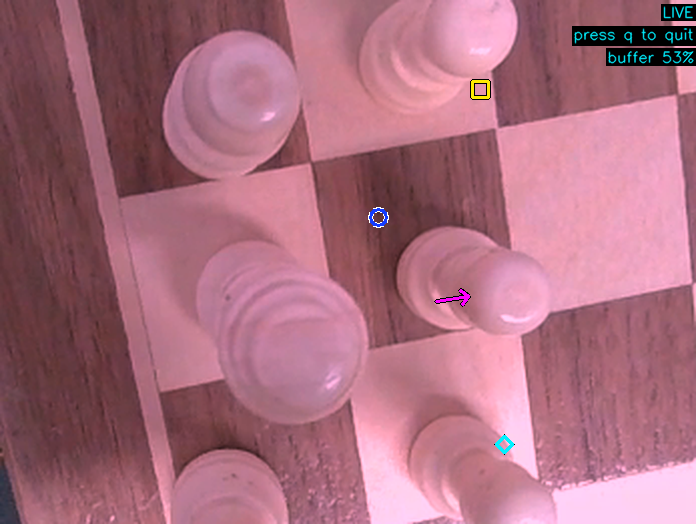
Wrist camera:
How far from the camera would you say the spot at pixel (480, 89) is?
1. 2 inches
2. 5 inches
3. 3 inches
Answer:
2
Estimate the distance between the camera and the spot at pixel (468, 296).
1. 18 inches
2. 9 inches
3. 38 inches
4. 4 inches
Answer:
4
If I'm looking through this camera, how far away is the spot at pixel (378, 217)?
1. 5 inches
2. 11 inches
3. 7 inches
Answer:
1
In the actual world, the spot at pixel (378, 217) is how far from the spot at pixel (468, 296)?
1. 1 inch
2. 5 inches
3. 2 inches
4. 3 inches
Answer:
1
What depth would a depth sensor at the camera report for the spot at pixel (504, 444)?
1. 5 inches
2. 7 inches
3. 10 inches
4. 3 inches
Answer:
1
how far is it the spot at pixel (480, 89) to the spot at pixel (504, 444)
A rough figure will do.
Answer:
2 inches
